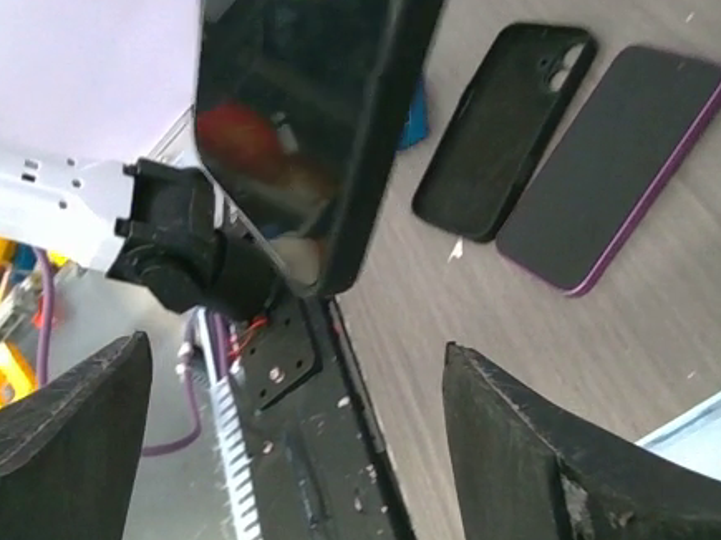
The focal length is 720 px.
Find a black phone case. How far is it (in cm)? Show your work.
Location: (501, 130)
Endpoints: (447, 231), (554, 27)
Size in pixels = √((554 - 447)² + (231 - 27)²) = 230 px
True size ≈ 15.2 cm
Distance = focal length × true size / size in pixels = 720 × 15.2 / 230 = 47.6 cm
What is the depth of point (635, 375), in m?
0.36
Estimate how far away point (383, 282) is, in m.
0.51
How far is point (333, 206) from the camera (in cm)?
15.7
